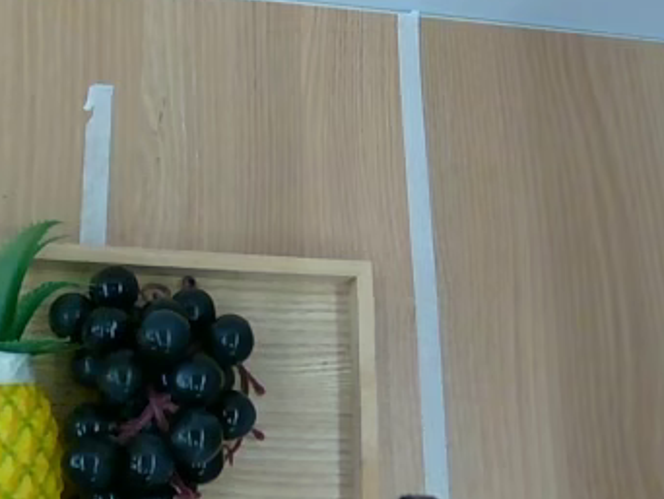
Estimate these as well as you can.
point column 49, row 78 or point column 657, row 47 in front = Point column 49, row 78
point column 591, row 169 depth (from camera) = 43.4 cm
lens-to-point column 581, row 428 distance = 38.5 cm
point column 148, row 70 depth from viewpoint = 38.9 cm
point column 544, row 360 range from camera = 39.2 cm
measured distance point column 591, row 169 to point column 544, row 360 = 11.4 cm
